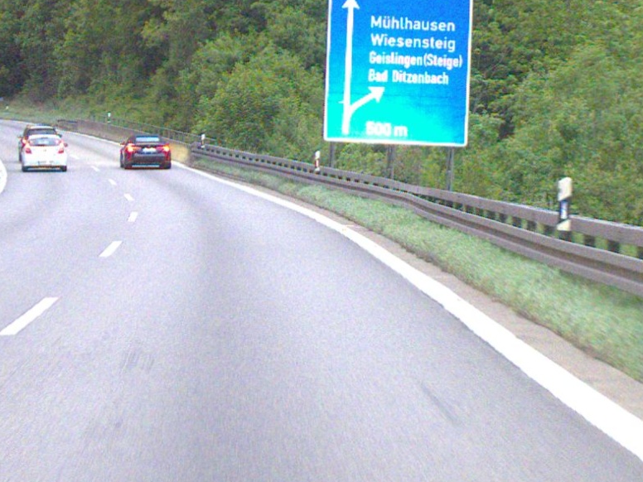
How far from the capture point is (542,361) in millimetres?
21269

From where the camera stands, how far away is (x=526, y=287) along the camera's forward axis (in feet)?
98.0

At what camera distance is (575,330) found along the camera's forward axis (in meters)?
24.6

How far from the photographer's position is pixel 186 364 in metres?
21.2

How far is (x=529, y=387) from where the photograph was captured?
1876 centimetres
